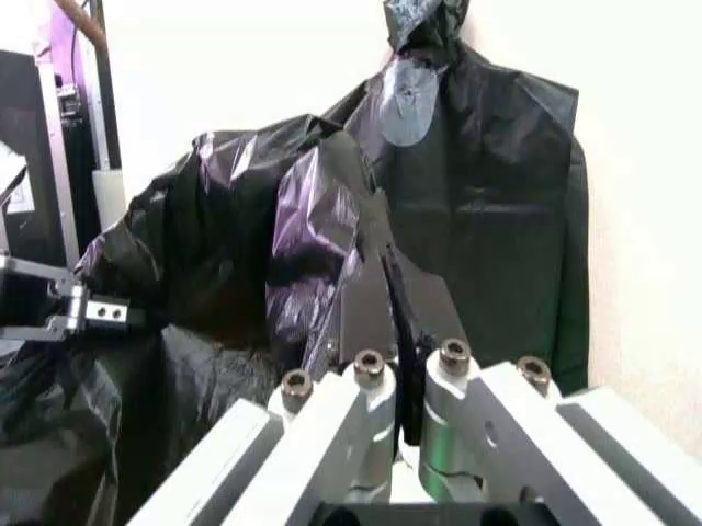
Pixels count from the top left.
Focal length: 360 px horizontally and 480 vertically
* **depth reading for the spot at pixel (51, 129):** 949 millimetres.
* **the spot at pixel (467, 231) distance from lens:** 344 millimetres.
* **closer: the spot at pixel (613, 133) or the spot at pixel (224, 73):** The spot at pixel (613, 133).
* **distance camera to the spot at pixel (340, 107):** 415 millimetres.
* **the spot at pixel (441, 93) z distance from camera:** 344 millimetres.
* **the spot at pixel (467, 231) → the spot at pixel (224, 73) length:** 393 millimetres.
